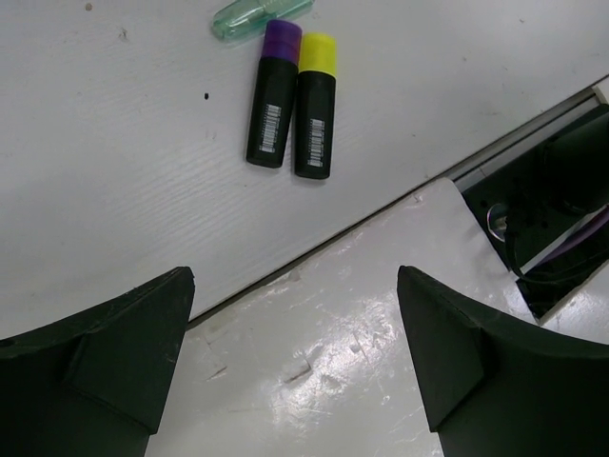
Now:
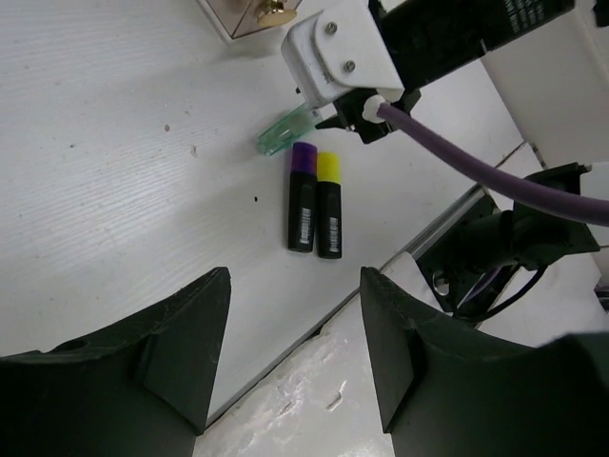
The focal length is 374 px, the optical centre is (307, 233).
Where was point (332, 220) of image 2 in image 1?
[315, 123]
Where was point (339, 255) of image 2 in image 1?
[325, 173]
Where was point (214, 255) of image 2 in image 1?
[137, 163]
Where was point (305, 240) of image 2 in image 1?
[270, 148]
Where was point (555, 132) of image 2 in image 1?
out of view
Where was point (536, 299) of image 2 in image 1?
out of view
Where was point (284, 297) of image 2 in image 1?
[236, 224]
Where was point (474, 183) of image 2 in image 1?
[580, 89]
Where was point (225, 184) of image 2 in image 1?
[163, 76]
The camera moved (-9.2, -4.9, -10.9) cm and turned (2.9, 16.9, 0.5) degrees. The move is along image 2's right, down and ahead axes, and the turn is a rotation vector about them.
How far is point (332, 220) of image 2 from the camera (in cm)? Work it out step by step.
In image 1: (315, 123)
Lens distortion: small
With the camera's turn undone = (315, 123) rotated by (-2.9, -16.9, -0.5) degrees = (202, 140)
Parallax in x = 202 − 332 = -130 px
Pixels from centre = 202 − 307 = -105 px
Depth = (focal length × move right − pixels from centre × move ahead) ÷ parallax = (374 × (-9.2) − (-105) × (-10.9)) ÷ (-130) = (-3440.8 − 1144.5) ÷ (-130) = -4585.3 ÷ (-130) = 35.3 cm
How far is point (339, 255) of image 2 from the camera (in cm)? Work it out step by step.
In image 1: (325, 173)
Lens distortion: small
With the camera's turn undone = (325, 173) rotated by (-2.9, -16.9, -0.5) degrees = (213, 191)
Parallax in x = 213 − 339 = -126 px
Pixels from centre = 213 − 307 = -94 px
Depth = (focal length × move right − pixels from centre × move ahead) ÷ parallax = (374 × (-9.2) − (-94) × (-10.9)) ÷ (-126) = (-3440.8 − 1024.6) ÷ (-126) = -4465.4 ÷ (-126) = 35.4 cm
